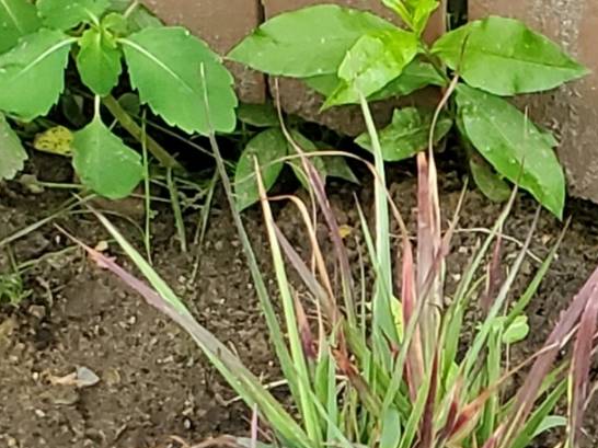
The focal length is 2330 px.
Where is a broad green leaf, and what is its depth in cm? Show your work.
Pixel: (506, 57)
Edge pixels: (435, 43), (587, 72)
Size in the image = sqrt((587 - 435)^2 + (72 - 43)^2) = 155 px
Actual size ≈ 10.3 cm
Distance = focal length * actual size / size in the image = 2330 * 10.3 / 155 = 154.8 cm
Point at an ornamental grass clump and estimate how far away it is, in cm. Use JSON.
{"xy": [401, 431], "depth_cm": 139.3}
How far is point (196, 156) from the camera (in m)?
1.745
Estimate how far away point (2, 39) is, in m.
1.586
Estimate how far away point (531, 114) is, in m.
1.624
